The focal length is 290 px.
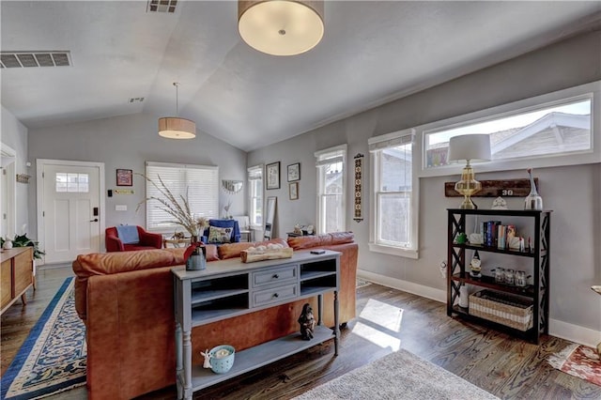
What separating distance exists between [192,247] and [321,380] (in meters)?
1.30

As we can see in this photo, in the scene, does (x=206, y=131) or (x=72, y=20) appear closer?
(x=72, y=20)

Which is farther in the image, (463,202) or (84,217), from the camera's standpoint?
(84,217)

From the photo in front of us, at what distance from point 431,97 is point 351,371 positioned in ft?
10.8

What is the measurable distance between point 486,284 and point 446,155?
5.10ft

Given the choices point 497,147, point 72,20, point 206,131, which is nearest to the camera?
point 72,20

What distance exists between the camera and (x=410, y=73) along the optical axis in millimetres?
3510

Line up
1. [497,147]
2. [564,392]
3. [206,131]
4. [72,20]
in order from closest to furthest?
[564,392] → [72,20] → [497,147] → [206,131]

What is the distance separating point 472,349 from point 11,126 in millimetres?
6687

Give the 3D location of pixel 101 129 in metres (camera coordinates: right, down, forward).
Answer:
(-4.21, -1.50, 6.12)

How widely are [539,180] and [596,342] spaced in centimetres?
146

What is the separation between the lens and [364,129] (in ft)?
15.1

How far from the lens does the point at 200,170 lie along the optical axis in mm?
7285

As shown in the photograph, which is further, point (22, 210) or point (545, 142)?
point (22, 210)

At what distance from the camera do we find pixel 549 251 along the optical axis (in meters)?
2.76

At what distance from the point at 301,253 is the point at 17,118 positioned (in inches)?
217

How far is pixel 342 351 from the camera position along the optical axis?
95.4 inches

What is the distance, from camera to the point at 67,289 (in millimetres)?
4090

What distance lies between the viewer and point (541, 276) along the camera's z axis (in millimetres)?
2686

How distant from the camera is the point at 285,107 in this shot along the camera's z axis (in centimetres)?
510

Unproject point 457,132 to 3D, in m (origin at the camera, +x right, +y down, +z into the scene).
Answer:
(1.90, -0.81, 3.49)

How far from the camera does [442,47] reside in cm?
299

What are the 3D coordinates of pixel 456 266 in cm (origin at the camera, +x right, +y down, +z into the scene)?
(186, 79, 344)
